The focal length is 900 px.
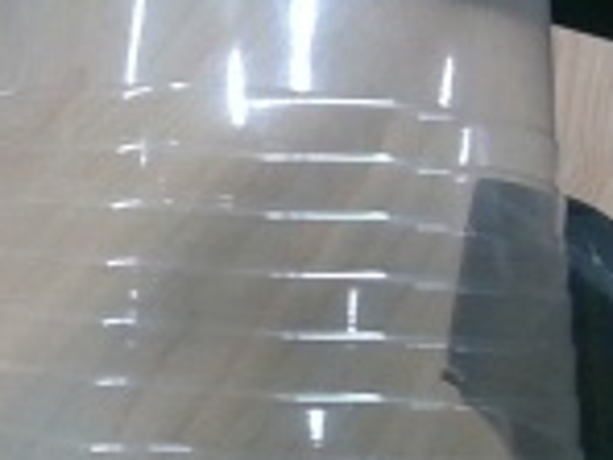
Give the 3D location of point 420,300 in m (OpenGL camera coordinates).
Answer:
(0.010, -0.006, -0.085)

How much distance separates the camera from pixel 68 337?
7.9cm

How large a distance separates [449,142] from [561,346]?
0.068ft

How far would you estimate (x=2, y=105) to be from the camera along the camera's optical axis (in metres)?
0.086

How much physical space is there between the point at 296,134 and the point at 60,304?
0.027m

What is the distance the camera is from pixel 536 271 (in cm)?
8.7

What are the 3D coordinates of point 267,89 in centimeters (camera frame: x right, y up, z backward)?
(-0.4, 1.3, -8.6)

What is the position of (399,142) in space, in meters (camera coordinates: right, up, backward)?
(0.008, 0.008, -0.086)

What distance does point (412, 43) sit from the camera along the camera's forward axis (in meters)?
0.087

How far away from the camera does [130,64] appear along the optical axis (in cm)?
8.5

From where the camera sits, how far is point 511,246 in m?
0.087

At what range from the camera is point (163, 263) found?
0.081 meters

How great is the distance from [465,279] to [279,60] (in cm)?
2.6

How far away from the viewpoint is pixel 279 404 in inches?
3.15

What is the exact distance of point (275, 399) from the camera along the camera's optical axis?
0.262 feet

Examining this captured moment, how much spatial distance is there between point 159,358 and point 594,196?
0.258 metres
